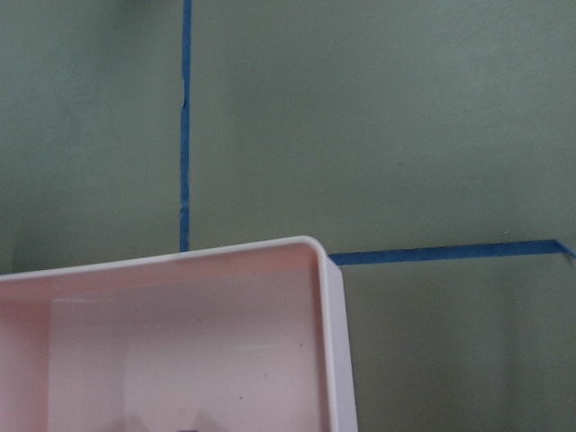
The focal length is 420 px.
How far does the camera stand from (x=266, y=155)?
15.15 inches

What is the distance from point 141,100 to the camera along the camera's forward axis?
440 mm

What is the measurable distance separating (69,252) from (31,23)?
30.1 cm

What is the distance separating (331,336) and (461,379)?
131 mm

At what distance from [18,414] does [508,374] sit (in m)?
0.422

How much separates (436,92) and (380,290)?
171mm

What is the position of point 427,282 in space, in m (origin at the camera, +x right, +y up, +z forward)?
(0.108, -0.053, 0.324)

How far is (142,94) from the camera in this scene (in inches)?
17.34

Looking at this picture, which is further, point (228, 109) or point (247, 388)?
point (228, 109)

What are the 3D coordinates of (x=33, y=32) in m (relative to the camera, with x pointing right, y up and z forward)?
(-0.314, 0.224, 0.510)

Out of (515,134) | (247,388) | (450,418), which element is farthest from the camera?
(247,388)

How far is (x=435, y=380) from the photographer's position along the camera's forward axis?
31.0 centimetres

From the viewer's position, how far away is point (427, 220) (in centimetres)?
33.2

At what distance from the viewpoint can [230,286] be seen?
0.371 metres

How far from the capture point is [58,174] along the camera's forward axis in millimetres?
457

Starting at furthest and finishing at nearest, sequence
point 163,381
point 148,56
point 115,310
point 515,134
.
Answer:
1. point 148,56
2. point 115,310
3. point 163,381
4. point 515,134

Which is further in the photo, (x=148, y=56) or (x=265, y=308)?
(x=148, y=56)

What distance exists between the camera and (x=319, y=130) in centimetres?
37.3

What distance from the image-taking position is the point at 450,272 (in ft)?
1.052

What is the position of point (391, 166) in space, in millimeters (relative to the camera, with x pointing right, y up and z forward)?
(86, 41, 348)

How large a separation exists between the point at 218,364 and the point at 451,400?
189 millimetres

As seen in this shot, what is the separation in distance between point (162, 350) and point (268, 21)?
330 millimetres

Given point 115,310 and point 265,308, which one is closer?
point 265,308
